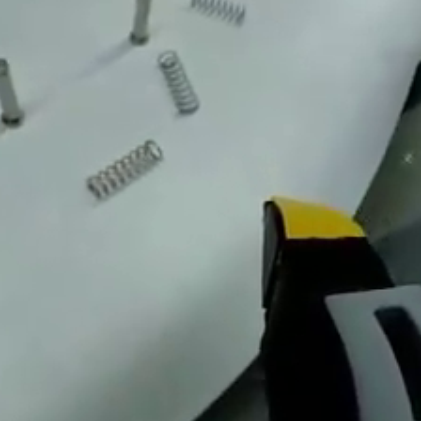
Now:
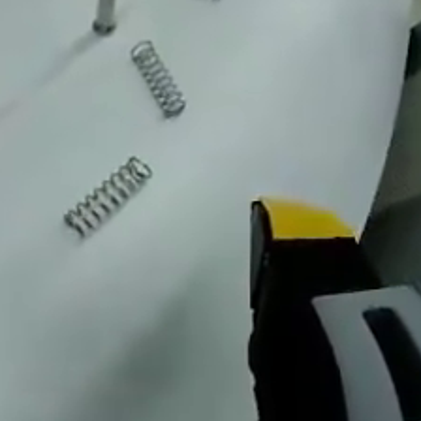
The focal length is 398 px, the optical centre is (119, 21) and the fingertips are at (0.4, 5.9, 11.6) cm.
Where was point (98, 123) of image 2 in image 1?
[124, 112]
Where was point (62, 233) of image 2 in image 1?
[84, 195]
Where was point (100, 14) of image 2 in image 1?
[136, 26]
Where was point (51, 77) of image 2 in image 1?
[90, 74]
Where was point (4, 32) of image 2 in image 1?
[53, 35]
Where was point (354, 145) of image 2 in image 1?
[347, 157]
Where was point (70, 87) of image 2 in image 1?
[104, 82]
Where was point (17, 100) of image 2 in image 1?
[59, 88]
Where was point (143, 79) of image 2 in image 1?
[166, 82]
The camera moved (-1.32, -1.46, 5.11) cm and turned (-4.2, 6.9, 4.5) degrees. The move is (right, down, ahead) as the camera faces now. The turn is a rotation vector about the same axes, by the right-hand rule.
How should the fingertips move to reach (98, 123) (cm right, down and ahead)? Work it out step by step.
In image 1: (124, 112)
Lens distortion: small
Without the rotation = (124, 112) rotated by (4.2, -6.9, -4.5) degrees = (82, 83)
Parallax in y = 83 − 123 = -40 px
Pixels from centre = 83 − 21 = 62 px
Depth = (focal length × move down − pixels from centre × move ahead) / parallax = (398 × (-1.46) − 62 × 5.11) / (-40) = (-581.08 − 316.82) / (-40) = -897.9 / (-40) = 22.4 cm
Right of the camera ≈ -1.2 cm
Down from the camera ≈ 5.9 cm
From the fingertips = (right, down, depth) − fingertips = (-1.2, 5.9, 22.4) − (0.4, 5.9, 11.6) = (-1.6, 0.0, 10.8) cm
Between the fingers? no
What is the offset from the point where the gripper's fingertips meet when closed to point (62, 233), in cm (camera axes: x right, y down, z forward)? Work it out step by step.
In image 1: (84, 195)
Lens distortion: too large to triangulate
Estimated depth ≈ 18.2 cm
Right of the camera ≈ -2.9 cm
Down from the camera ≈ 10.9 cm
From the fingertips = (right, down, depth) − fingertips = (-2.9, 10.9, 18.2) − (0.4, 5.9, 11.6) = (-3.3, 5.0, 6.6) cm
Between the fingers? no
